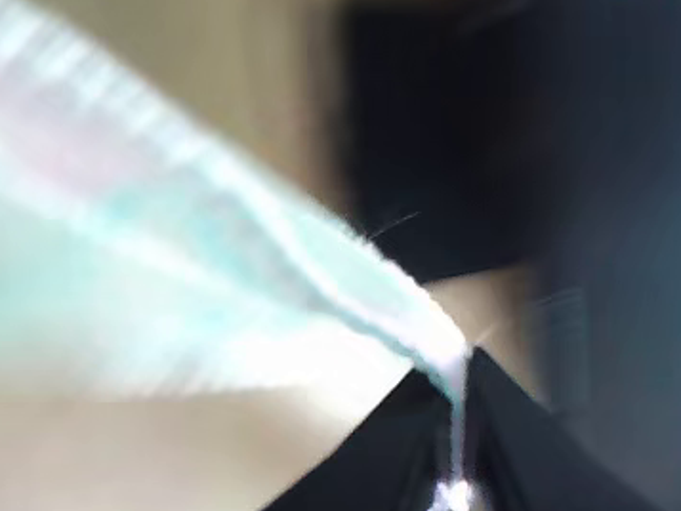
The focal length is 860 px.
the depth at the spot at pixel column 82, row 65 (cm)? 43.3
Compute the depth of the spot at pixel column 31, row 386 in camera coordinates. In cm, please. 42.0
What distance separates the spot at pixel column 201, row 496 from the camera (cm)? 47.5
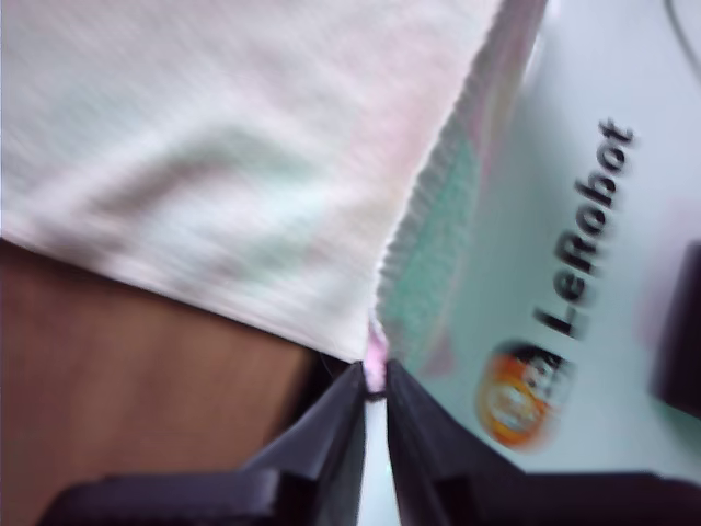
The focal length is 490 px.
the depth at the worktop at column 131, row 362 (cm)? 20.2
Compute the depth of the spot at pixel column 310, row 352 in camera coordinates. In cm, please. 21.9
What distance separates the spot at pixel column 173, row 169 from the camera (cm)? 21.1
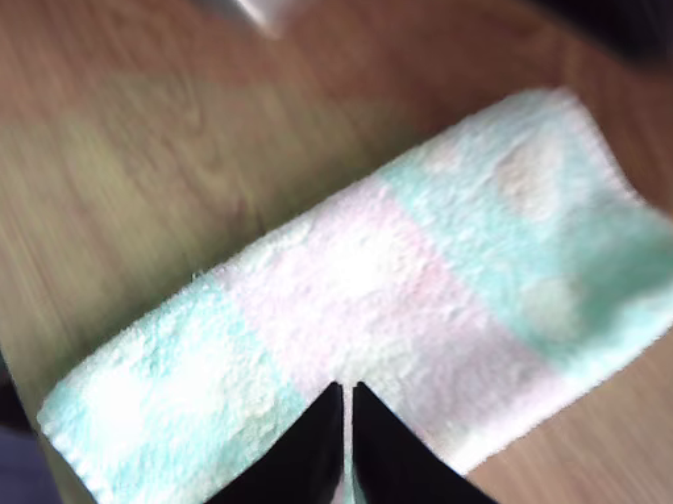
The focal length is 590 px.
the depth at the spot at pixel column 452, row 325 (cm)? 23.3
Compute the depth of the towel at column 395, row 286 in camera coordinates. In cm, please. 23.2
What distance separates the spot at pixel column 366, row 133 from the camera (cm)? 27.7
